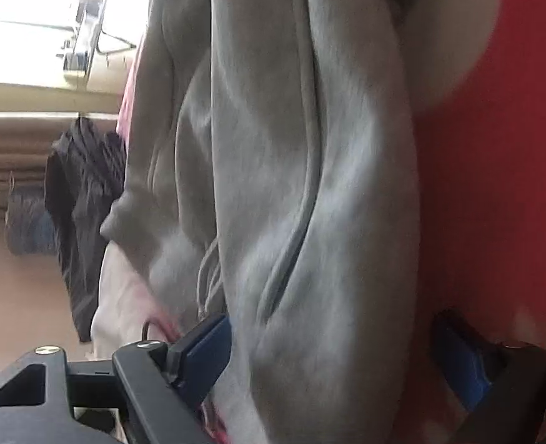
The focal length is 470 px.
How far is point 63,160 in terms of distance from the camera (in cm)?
57.2

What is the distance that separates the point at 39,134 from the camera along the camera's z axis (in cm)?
146.5

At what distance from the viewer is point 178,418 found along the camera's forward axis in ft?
0.235

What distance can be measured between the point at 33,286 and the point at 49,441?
1.596 meters

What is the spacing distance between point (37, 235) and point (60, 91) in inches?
25.63

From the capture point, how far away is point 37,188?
1504 mm

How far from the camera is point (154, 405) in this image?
75 millimetres

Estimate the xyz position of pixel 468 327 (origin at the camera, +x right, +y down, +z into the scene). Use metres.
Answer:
(0.053, 0.029, 0.117)

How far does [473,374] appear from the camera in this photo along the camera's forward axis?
0.092 m

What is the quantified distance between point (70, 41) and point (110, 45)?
22.2 centimetres

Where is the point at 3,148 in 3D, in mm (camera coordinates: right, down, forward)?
(-957, -247, 1426)

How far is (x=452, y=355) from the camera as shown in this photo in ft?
0.371

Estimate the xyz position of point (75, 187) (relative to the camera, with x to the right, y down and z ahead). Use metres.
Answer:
(-0.243, -0.040, 0.531)

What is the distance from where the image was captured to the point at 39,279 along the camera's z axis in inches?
57.74

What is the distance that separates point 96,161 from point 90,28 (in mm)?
1442

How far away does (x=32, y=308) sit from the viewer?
1.373 meters

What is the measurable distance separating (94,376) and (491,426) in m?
0.075
